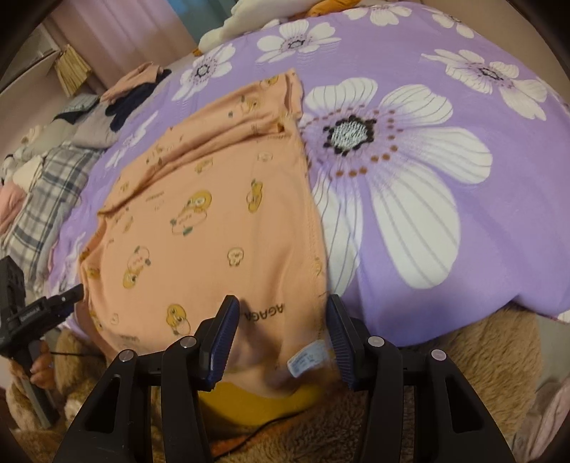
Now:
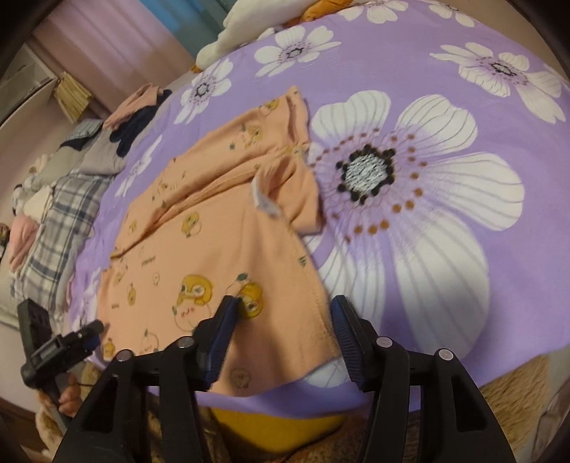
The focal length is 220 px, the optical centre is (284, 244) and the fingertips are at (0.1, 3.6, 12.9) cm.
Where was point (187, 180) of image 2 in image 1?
[184, 141]
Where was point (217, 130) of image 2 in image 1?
[217, 101]
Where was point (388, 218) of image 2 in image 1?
[367, 166]
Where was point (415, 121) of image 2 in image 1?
[397, 101]
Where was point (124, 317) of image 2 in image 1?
[109, 277]
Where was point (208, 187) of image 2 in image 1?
[205, 146]
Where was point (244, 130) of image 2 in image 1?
[243, 101]
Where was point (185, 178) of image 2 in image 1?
[183, 140]
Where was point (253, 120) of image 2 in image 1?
[253, 93]
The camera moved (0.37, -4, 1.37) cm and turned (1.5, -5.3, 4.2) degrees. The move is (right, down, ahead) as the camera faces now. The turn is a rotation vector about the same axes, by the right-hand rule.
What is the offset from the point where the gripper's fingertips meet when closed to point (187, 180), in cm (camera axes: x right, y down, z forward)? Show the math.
Same point in image 1: (184, 141)
Lens distortion: too large to triangulate
Estimated depth ~ 24.0 cm
Right of the camera ~ -11.7 cm
Down from the camera ~ -7.8 cm
From the fingertips = (right, down, depth) - fingertips = (-11.7, -7.8, 24.0) - (0.1, 3.6, 12.9) = (-11.8, -11.4, 11.1) cm
Is that point where the fingertips would close? no
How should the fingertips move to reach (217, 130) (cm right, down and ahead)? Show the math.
Same point in image 1: (217, 101)
Lens distortion: too large to triangulate
Estimated depth ~ 25.2 cm
Right of the camera ~ -8.8 cm
Down from the camera ~ -15.0 cm
From the fingertips = (right, down, depth) - fingertips = (-8.8, -15.0, 25.2) - (0.1, 3.6, 12.9) = (-8.9, -18.6, 12.3) cm
Is that point where the fingertips would close? no
